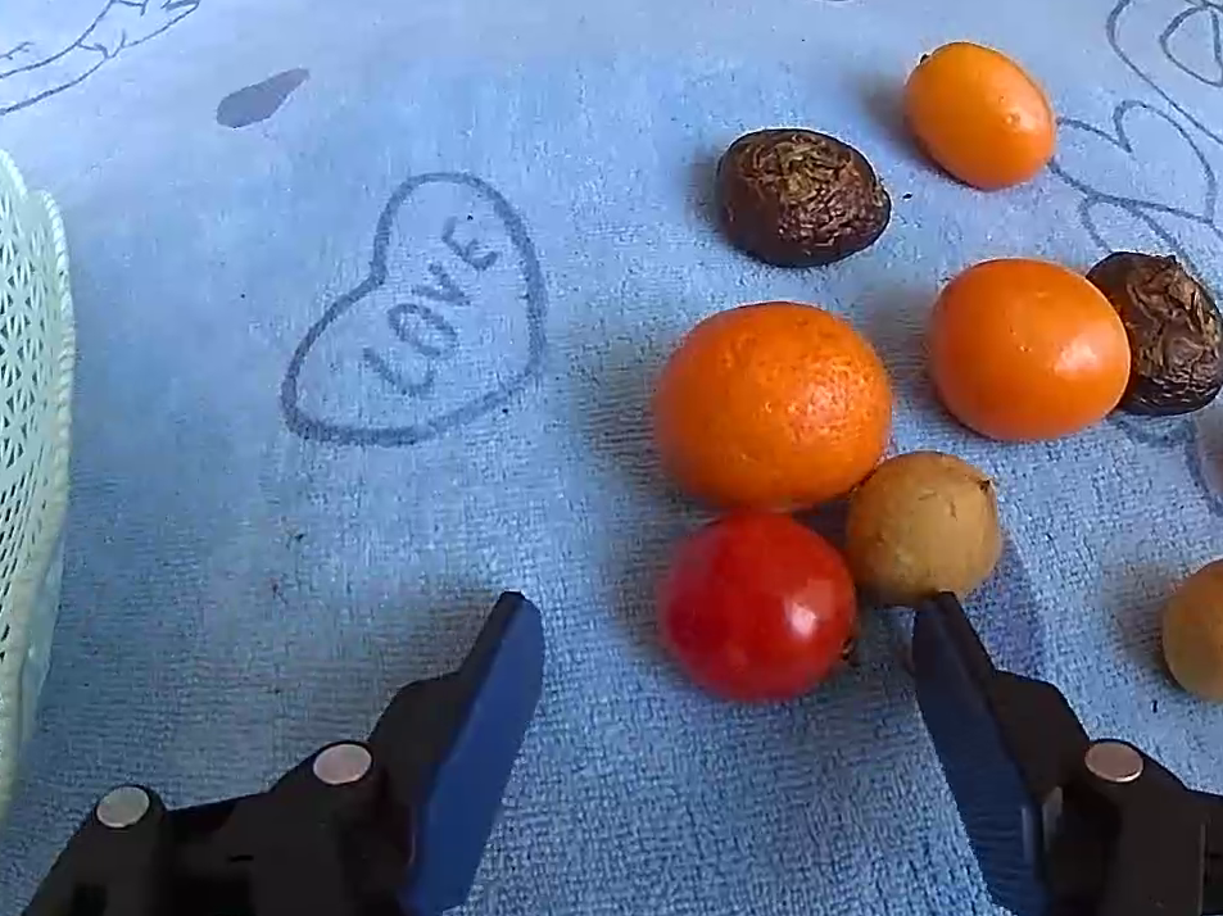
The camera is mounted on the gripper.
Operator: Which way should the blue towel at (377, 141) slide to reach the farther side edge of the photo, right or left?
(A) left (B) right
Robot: (B) right
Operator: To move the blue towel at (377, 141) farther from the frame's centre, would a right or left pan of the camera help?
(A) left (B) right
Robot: (B) right
